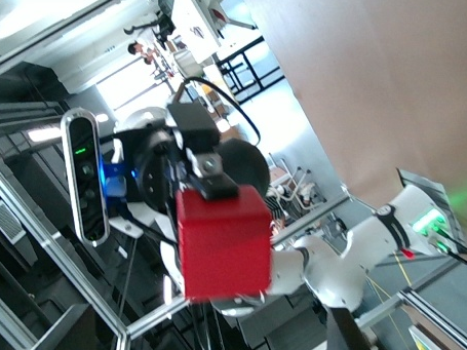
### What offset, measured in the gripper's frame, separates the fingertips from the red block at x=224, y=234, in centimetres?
The three-part move needed to put the fingertips on the red block at x=224, y=234 is 0 centimetres right, 2 centimetres up and 5 centimetres forward.

